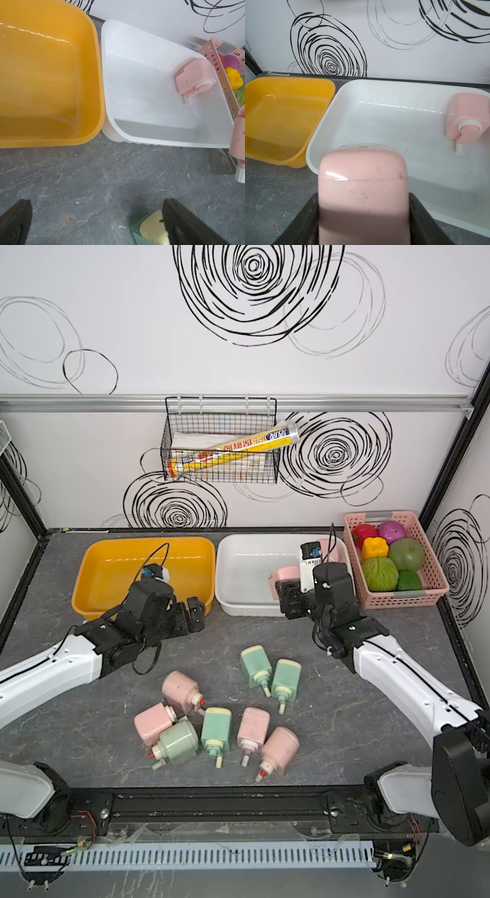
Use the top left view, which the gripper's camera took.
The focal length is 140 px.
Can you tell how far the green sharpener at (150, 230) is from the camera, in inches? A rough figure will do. approx. 9 inches
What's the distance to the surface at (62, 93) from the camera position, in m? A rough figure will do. approx. 0.26 meters
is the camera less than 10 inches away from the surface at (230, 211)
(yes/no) no
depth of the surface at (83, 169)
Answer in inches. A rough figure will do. approx. 10 inches
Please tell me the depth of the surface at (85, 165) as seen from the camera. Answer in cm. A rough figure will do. approx. 25 centimeters
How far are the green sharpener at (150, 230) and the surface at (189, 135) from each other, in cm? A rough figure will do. approx. 27 centimeters
